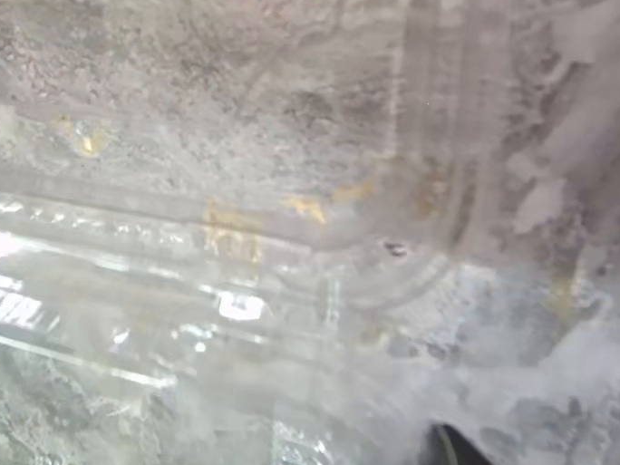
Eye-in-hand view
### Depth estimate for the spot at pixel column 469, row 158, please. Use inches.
5.1 in.

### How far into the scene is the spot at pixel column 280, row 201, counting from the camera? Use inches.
5.4 in.

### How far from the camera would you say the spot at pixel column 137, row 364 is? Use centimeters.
16.3 cm.

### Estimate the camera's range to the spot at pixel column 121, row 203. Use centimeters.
14.3 cm.

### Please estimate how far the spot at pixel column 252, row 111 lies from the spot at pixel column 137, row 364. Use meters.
0.074 m.

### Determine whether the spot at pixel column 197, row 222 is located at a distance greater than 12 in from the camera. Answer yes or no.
No.

